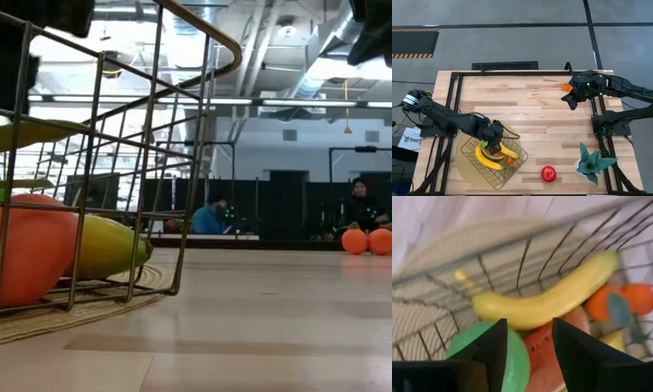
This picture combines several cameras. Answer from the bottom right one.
The distance from the camera to the red wedge slice located at column 541, row 354 minus the distance to the green apple located at column 514, row 359 comes out to 0.032 meters.
Looking through the camera, the point at column 534, row 215 is about 0.224 meters away.
Between the point at column 592, row 232 and the point at column 436, row 263, the one more in the foreground is the point at column 436, row 263.
